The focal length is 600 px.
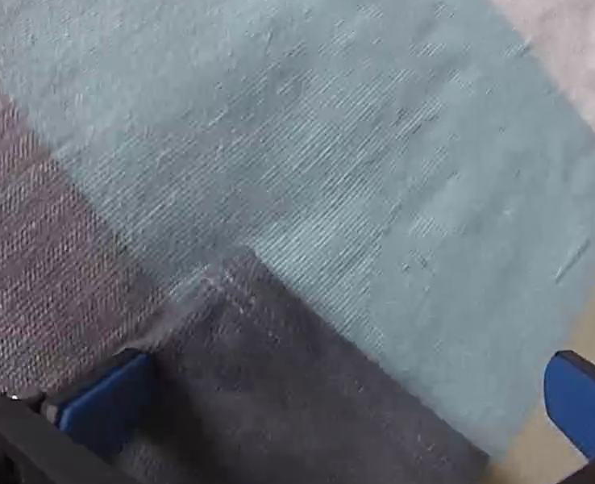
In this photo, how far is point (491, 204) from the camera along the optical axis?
20.6 cm

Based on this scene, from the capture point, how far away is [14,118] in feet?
0.475

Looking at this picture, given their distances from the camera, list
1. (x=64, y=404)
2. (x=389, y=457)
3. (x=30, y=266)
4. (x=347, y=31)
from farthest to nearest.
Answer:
(x=347, y=31) → (x=389, y=457) → (x=30, y=266) → (x=64, y=404)

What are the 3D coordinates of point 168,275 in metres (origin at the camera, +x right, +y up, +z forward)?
(-0.034, -0.009, 0.156)

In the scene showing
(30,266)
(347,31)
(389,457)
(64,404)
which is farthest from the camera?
(347,31)

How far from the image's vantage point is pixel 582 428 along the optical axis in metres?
0.117

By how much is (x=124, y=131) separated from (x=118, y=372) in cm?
6.5

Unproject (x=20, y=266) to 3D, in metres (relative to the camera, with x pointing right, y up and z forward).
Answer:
(-0.070, -0.007, 0.140)

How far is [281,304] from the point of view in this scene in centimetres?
16.1

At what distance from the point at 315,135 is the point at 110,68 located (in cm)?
6.5

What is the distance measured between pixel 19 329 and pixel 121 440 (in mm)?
38

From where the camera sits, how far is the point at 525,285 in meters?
0.206

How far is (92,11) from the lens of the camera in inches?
6.25

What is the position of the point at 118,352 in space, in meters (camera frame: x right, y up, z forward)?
(-0.044, -0.027, 0.142)

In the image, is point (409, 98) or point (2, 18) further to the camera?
point (409, 98)

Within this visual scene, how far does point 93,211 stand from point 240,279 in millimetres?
43

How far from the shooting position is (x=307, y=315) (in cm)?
16.4

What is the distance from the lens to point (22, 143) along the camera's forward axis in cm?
14.5

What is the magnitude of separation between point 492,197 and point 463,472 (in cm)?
9.6

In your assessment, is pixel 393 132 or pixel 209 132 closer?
pixel 209 132

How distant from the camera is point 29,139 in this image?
0.146 meters

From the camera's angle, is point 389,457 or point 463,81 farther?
point 463,81

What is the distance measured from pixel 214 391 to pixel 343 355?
0.122 ft
